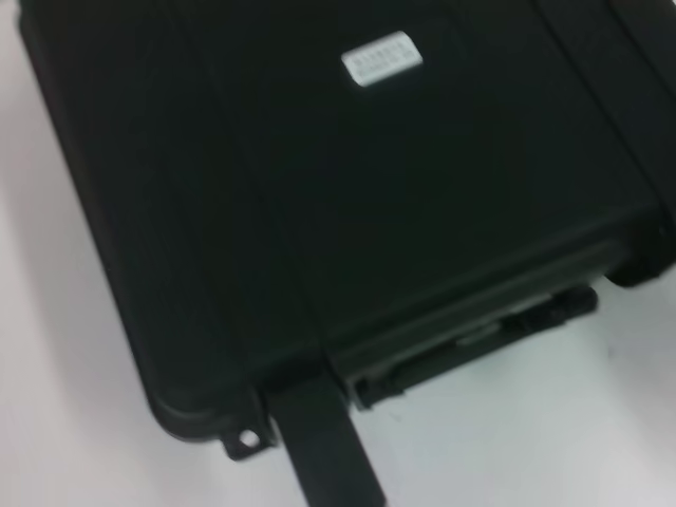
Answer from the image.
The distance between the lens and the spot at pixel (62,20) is 30.0 cm.
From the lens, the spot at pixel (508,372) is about 36.1 cm away.
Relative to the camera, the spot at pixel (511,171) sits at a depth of 26.5 cm.
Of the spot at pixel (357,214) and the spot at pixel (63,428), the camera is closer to the spot at pixel (357,214).
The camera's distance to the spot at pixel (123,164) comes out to 27.3 cm.
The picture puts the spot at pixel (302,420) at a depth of 24.7 cm.
